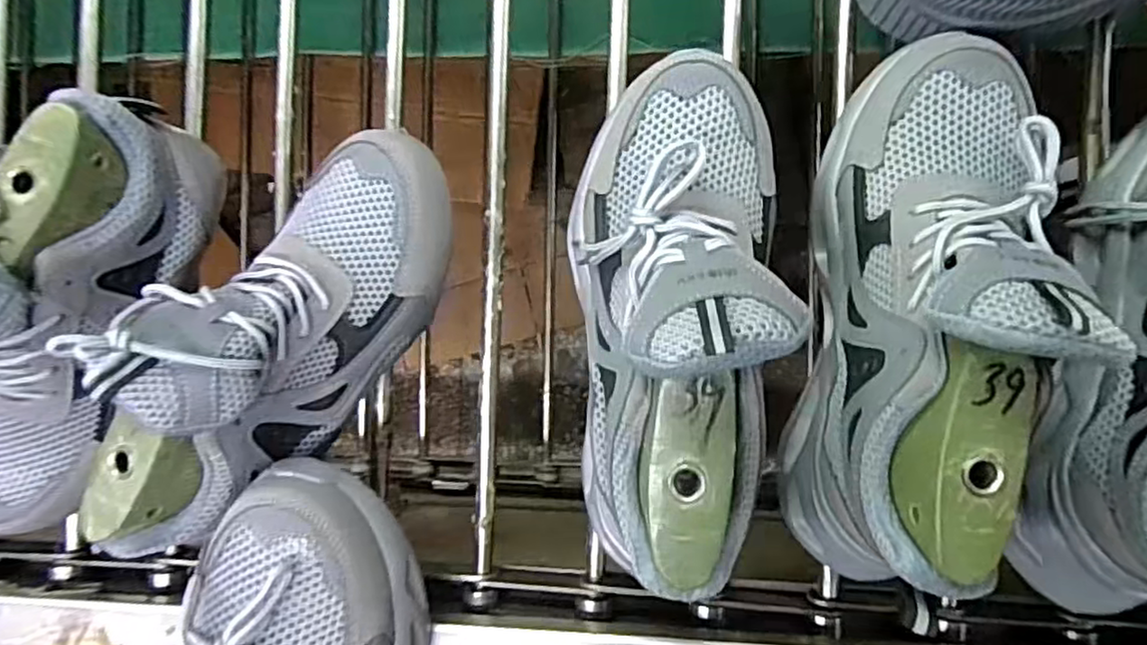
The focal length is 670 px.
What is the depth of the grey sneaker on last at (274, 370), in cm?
34.9
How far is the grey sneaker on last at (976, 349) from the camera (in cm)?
30.9
